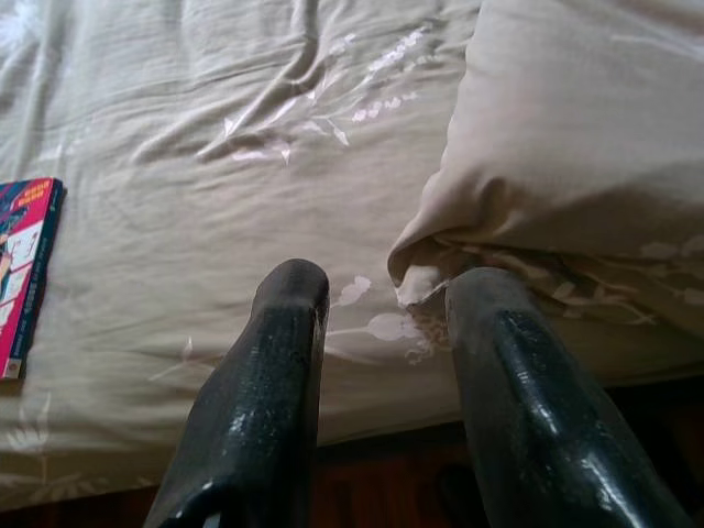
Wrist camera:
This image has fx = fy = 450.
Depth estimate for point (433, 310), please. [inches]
about 13.5 in
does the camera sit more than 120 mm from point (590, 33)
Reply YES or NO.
YES
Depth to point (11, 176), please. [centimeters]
about 47.4 cm
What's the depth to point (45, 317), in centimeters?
about 41.1 cm
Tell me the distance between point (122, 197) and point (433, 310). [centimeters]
about 33.2 cm
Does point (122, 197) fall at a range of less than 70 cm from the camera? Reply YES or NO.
YES
